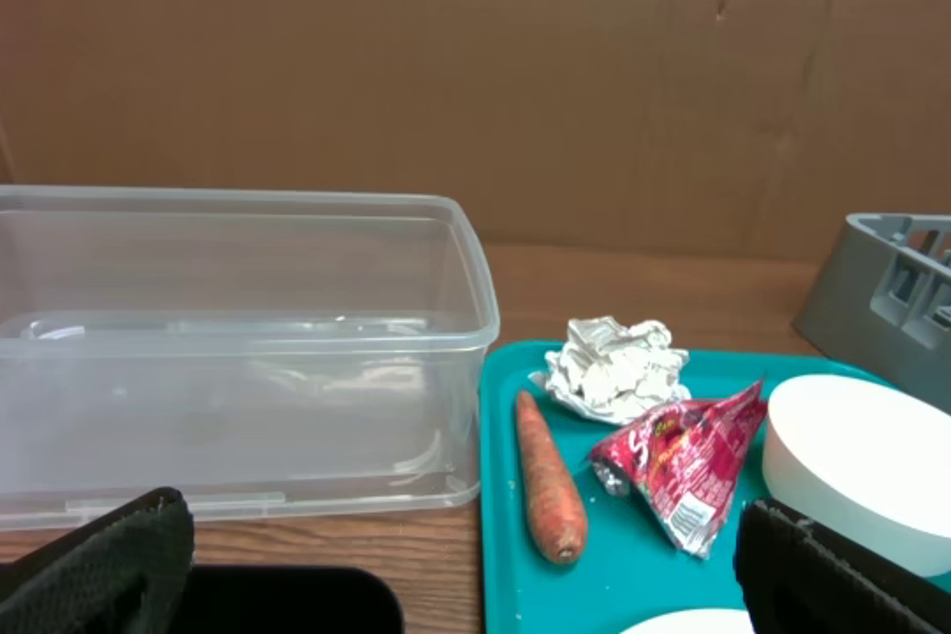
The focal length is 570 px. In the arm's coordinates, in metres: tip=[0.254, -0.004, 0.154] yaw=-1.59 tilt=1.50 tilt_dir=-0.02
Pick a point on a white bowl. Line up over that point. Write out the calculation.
White bowl: at (877, 465)
Going straight down, the gripper lands: below the picture
Error right in the picture ≈ 0.221 m
Error up in the picture ≈ 0.149 m
Picture right, in the arm's axes = (cos(yaw), sin(yaw)) = (cos(-1.59), sin(-1.59)) = (-0.019, -1.000)
Picture up, in the arm's axes = (-sin(yaw), cos(yaw)) = (1.000, -0.019)
Move = error right × picture right + error up × picture up = 0.221 × (-0.019, -1.000) + 0.149 × (1.000, -0.019) = (0.145, -0.224) m
Target = tip + move = (0.254, -0.004) + (0.145, -0.224) = (0.399, -0.228) m
Length of the move = √(0.145² + (-0.224)²) = 0.267 m
Lined up before moving (within 0.02 m)? 0.267 ≥ 0.02, so no
